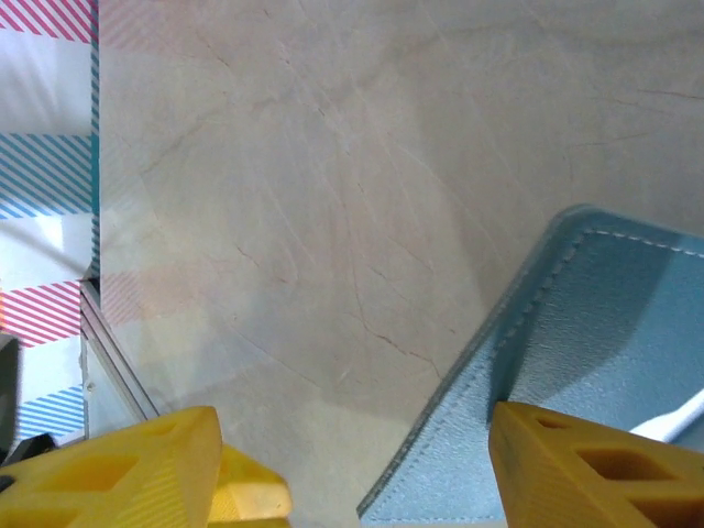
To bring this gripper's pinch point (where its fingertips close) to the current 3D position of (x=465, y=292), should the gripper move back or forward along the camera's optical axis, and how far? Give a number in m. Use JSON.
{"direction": "forward", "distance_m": 0.061}

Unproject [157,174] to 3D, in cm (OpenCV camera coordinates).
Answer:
(-13.7, -6.6, 31.2)

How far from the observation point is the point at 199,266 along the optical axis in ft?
0.956

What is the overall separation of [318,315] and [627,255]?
157 millimetres

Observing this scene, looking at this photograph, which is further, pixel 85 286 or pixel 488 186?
pixel 85 286

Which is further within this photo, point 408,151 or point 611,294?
point 408,151

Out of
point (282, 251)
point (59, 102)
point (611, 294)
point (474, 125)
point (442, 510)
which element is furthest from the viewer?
point (59, 102)

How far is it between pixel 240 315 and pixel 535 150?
194 mm

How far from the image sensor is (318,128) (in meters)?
0.191

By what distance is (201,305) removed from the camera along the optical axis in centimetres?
29.9

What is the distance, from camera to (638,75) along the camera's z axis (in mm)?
109

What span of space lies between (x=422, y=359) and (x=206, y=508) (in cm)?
10.5

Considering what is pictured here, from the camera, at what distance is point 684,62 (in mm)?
102

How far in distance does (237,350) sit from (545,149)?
216 mm

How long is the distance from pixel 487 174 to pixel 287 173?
0.341 feet

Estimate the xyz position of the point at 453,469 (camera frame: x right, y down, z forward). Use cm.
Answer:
(2.6, 5.0, 10.6)

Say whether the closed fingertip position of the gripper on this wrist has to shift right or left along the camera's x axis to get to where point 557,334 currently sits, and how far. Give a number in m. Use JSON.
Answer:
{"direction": "right", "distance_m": 0.038}

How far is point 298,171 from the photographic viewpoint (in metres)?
0.205

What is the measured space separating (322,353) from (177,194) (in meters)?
0.161

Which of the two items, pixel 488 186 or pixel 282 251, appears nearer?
pixel 488 186

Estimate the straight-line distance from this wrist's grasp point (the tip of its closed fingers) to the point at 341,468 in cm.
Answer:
14.7

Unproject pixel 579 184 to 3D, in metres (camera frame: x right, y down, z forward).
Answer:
(0.066, -0.023, 0.123)

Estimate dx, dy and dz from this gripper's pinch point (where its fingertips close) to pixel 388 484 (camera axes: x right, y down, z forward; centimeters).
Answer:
(1.0, 2.5, 2.6)

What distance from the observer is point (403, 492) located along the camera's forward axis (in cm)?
11.8

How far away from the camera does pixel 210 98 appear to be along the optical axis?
9.72 inches

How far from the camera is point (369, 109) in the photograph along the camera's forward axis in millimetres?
170

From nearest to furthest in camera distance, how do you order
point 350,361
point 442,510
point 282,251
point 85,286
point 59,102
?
point 442,510 < point 350,361 < point 282,251 < point 59,102 < point 85,286
